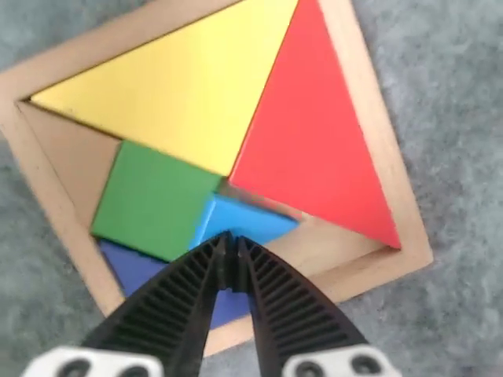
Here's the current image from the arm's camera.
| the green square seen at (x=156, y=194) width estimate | 3 cm |
